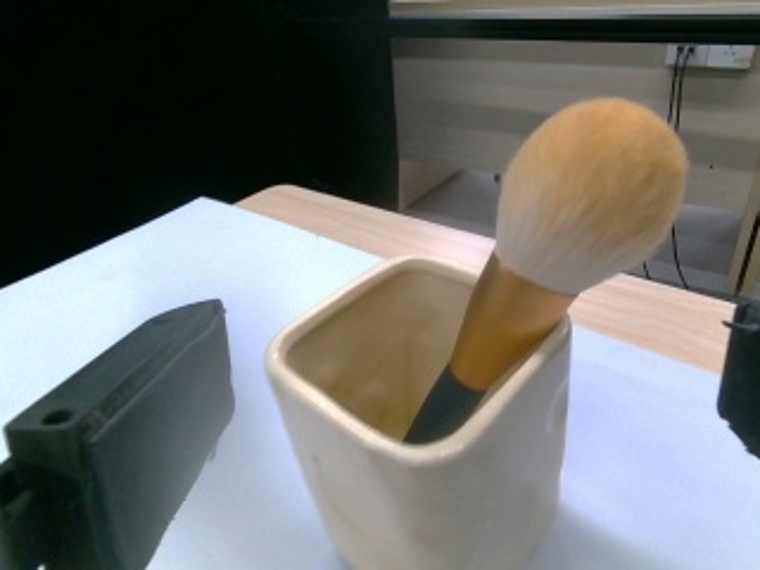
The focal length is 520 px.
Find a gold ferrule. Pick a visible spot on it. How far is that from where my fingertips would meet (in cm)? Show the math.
Where the fingertips would meet: pixel (469, 313), depth ≈ 11.2 cm
Gold ferrule: pixel (516, 312), depth ≈ 15.4 cm
Ahead = object depth - fingertip depth = 15.4 - 11.2 = 4.2 cm
Right of the fingertips ≈ 1.7 cm
Down from the fingertips ≈ 0.2 cm
Distance = √(ahead² + right² + down²) = √(4.2² + 1.7² + 0.2²) = 4.5 cm
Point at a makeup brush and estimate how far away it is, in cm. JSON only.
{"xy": [592, 191], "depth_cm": 12.8}
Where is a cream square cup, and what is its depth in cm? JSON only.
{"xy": [445, 504], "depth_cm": 13.7}
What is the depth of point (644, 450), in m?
0.25
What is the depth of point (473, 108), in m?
1.54
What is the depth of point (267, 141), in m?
1.17
